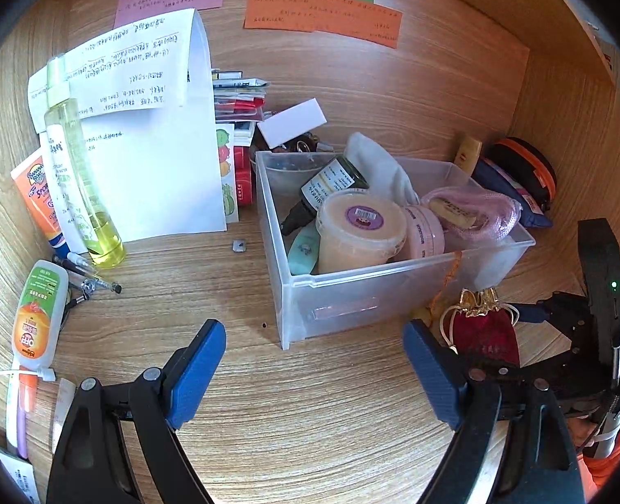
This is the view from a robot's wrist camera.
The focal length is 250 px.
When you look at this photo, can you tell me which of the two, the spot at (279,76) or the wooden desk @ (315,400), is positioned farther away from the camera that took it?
the spot at (279,76)
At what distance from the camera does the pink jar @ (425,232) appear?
7.3 in
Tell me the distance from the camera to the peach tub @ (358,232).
6.6 in
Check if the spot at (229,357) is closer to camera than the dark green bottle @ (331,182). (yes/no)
yes
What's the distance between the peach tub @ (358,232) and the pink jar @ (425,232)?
2.5 in
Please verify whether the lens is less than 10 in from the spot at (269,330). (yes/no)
yes
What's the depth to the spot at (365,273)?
5.2 in
